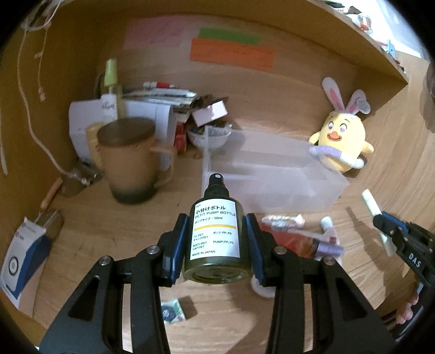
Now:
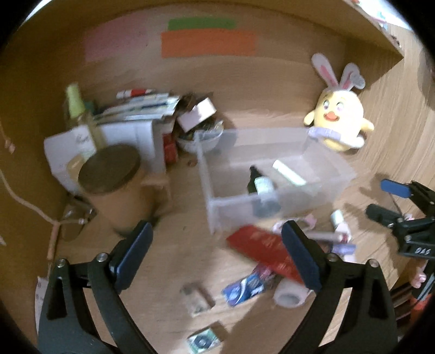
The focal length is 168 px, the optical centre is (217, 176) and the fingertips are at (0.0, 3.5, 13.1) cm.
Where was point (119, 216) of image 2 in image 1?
[124, 173]
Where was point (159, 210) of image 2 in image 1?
[159, 183]
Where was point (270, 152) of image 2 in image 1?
[272, 161]
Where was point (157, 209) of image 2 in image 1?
[157, 181]
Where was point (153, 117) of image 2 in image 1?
[172, 103]
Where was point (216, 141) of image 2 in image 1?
[223, 140]
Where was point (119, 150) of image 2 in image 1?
[137, 120]
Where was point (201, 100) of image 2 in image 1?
[216, 102]
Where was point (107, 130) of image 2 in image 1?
[131, 105]
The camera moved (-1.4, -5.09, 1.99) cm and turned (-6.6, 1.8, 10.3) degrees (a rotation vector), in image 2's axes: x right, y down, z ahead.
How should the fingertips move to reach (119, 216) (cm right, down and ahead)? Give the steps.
Match in image 1: (124, 173)
Lens distortion: too large to triangulate
Depth ≈ 17.6 cm
Right of the camera ≈ -12.1 cm
Down from the camera ≈ 4.8 cm
Offset = (right, down, depth) - fingertips = (-12.1, 4.8, 17.6) - (0.0, 3.5, 13.1) = (-12.1, 1.3, 4.5) cm
Would the fingertips close on that exact spot? no
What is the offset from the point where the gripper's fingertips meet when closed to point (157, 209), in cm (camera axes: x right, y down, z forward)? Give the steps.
Match in image 1: (157, 181)
Lens distortion: small
Without the rotation = (157, 181) rotated by (6.6, -1.8, -10.3) degrees = (151, 173)
Disparity in y = 173 - 209 = -36 px
Pixels from centre = 173 - 176 = -3 px
Depth = (focal length × move down - pixels from centre × move ahead) / disparity = (168 × (-5.09) - (-3) × 1.99) / (-36) = (-855.12 - (-5.97)) / (-36) = -849.15 / (-36) = 23.6 cm
Right of the camera ≈ -9.0 cm
Down from the camera ≈ 4.9 cm
Offset = (right, down, depth) - fingertips = (-9.0, 4.9, 23.6) - (0.0, 3.5, 13.1) = (-9.0, 1.4, 10.5) cm
Would the fingertips close on that exact spot? no
